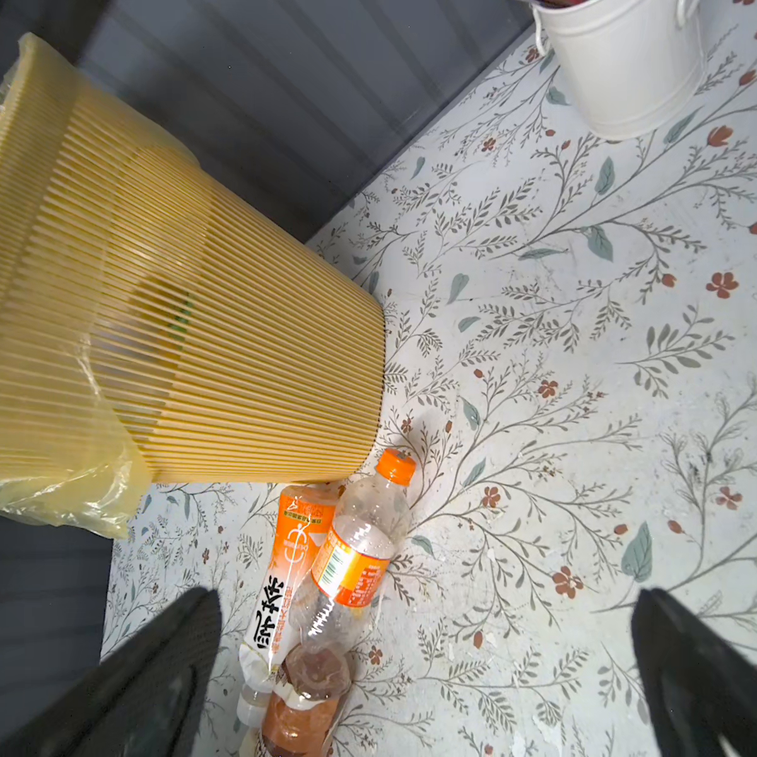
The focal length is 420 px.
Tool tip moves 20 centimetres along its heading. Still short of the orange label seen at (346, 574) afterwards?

No.

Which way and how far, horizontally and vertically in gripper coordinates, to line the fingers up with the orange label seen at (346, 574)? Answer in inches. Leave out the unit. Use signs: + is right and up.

[-2.4, -7.5]

